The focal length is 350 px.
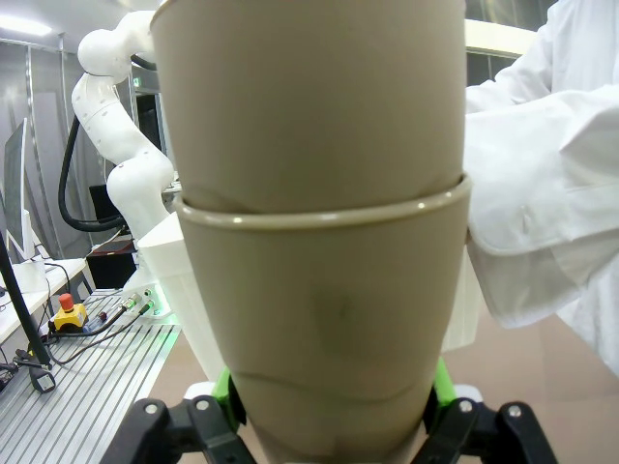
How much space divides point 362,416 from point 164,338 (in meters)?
0.773

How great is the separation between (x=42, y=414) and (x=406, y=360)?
29.87 inches

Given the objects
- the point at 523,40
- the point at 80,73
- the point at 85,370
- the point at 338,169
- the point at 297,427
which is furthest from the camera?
the point at 523,40

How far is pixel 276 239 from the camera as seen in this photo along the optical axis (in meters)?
0.061

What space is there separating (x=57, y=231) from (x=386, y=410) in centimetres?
405.2

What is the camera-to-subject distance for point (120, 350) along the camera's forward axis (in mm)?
695

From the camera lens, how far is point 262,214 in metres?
0.062

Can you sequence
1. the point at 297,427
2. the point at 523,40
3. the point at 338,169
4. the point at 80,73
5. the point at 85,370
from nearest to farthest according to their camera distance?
the point at 338,169 < the point at 297,427 < the point at 85,370 < the point at 80,73 < the point at 523,40

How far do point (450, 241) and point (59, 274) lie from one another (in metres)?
1.157

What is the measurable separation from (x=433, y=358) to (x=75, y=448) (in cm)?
64.1

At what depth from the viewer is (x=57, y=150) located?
9.898ft

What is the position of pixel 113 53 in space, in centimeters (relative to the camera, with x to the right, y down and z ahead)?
(-45.3, -43.4, 62.5)

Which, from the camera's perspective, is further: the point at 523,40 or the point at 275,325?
the point at 523,40

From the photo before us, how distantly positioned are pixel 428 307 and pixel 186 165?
60 mm

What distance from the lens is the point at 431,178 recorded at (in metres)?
0.062

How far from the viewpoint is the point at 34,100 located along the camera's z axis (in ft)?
8.256

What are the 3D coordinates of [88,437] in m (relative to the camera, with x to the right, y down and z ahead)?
(-0.390, 0.344, 0.451)

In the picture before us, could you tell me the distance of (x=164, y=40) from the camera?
2.21 inches

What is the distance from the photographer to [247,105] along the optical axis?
54mm

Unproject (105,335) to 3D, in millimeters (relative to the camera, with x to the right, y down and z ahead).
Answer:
(-515, 237, 747)

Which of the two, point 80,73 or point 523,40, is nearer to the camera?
point 80,73

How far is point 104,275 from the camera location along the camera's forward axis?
7.151 feet
